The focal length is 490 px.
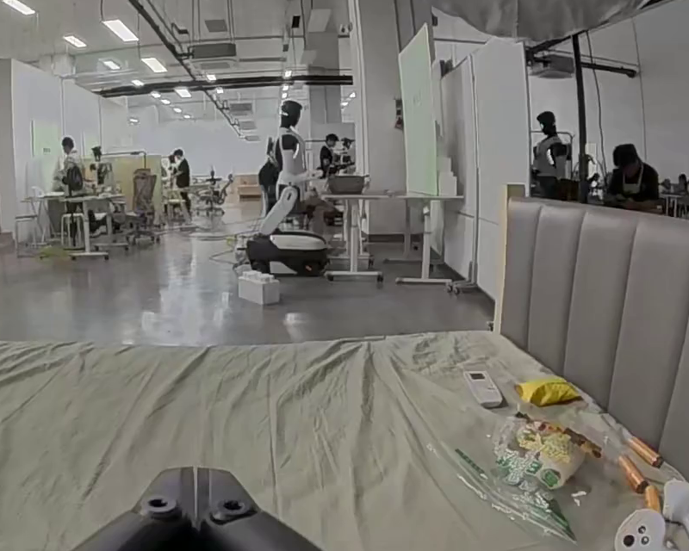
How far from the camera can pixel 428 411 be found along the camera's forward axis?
2.834ft

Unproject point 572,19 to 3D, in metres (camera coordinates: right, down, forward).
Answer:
(0.636, -0.634, 1.105)

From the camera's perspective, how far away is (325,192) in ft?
14.27

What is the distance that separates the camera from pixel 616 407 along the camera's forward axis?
0.80 meters

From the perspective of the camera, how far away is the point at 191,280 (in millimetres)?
4179

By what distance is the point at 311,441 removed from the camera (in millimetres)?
759

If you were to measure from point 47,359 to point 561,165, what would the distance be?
4.97 metres

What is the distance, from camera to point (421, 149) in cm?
428.3

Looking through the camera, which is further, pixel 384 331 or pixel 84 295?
pixel 84 295

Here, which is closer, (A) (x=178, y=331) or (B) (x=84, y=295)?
(A) (x=178, y=331)

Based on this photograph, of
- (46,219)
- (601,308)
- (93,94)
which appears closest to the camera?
(601,308)

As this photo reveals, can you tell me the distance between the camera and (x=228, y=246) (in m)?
6.01

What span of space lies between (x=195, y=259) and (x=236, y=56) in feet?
14.07

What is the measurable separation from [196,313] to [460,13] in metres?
2.57

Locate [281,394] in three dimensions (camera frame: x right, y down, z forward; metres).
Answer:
(-0.115, 0.228, 0.914)

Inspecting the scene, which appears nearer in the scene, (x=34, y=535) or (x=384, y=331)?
(x=34, y=535)

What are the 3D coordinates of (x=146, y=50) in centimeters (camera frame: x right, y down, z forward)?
(-311.6, -382.6, 712.5)

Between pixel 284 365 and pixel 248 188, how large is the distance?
659.4 centimetres

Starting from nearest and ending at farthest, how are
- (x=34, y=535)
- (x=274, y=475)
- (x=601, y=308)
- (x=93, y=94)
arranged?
(x=34, y=535) → (x=274, y=475) → (x=601, y=308) → (x=93, y=94)

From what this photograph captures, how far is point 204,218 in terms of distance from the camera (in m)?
7.25

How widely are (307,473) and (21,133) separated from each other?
7.53m

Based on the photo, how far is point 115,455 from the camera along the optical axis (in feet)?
2.15

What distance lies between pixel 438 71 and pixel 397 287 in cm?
187.4
